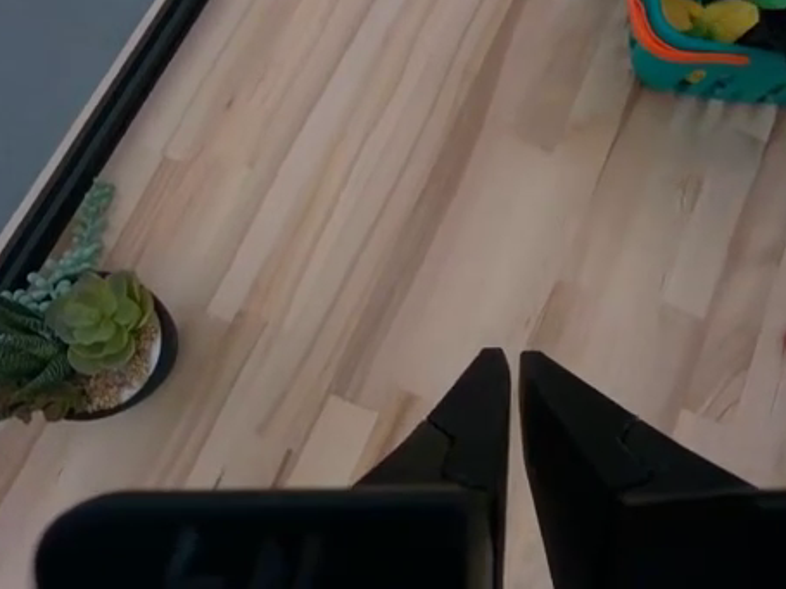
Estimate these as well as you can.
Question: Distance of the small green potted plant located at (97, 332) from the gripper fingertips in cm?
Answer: Approximately 35.4 centimetres.

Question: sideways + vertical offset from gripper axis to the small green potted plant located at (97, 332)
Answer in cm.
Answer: 24.9 centimetres left, then 9.8 centimetres down.

